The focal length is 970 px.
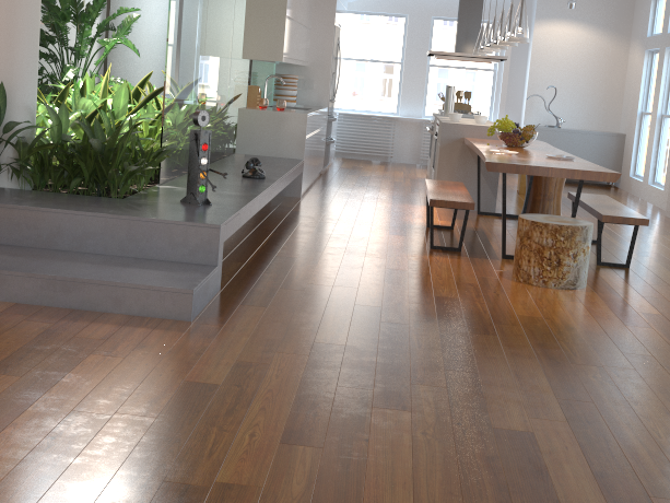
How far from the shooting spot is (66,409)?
3.28 m

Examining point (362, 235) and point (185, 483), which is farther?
point (362, 235)

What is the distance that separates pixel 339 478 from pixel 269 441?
1.09 feet

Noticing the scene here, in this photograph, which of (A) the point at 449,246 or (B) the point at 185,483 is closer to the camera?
(B) the point at 185,483

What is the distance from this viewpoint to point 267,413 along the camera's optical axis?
3.42m

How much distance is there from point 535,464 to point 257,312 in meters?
1.96

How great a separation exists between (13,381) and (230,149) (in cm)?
577

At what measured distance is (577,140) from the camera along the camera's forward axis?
43.2 ft

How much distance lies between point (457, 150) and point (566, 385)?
5.55m

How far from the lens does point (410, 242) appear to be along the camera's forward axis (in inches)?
288

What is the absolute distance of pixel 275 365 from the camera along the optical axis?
3982 millimetres

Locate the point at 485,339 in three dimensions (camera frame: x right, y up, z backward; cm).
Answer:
(72, -42, -470)

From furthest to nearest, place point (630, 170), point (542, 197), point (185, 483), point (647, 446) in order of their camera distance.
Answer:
point (630, 170), point (542, 197), point (647, 446), point (185, 483)

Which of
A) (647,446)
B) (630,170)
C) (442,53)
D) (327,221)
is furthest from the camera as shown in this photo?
(630,170)

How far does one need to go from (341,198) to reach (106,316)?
17.3ft

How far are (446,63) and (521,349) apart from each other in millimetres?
10140

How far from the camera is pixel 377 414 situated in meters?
3.52

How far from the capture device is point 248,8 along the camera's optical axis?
29.8 ft

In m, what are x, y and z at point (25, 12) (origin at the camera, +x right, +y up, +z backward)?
(-1.83, 1.41, -5.62)

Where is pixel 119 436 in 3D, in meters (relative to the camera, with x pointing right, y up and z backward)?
(-0.69, -0.59, -3.09)

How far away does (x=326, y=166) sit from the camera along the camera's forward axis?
39.7 ft

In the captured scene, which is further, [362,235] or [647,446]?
[362,235]

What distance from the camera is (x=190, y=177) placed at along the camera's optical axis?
5705 millimetres
